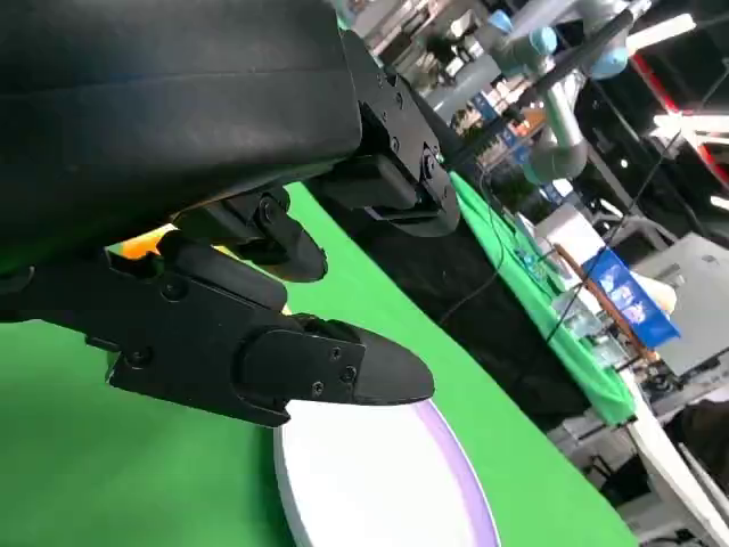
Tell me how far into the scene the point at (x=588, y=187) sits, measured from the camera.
5.58 meters

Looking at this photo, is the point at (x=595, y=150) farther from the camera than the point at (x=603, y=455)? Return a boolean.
true

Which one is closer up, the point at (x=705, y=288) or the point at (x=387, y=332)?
the point at (x=387, y=332)

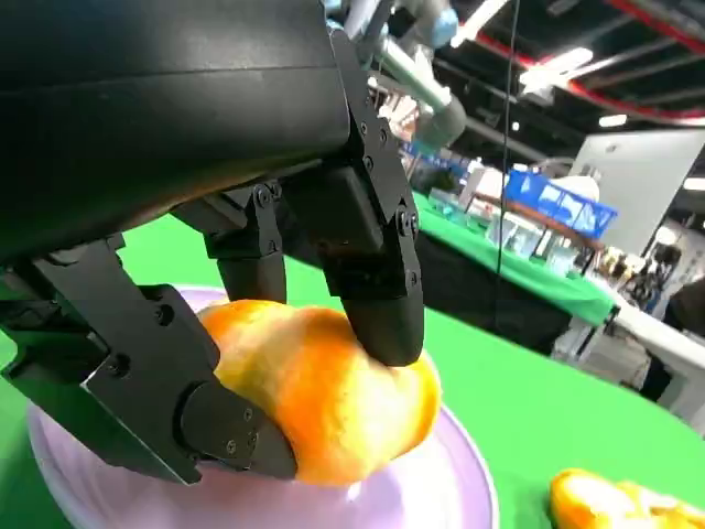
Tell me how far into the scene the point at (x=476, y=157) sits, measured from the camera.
5.83 meters

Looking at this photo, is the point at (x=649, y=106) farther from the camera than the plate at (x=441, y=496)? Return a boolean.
true

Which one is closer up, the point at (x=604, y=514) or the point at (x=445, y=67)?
the point at (x=604, y=514)

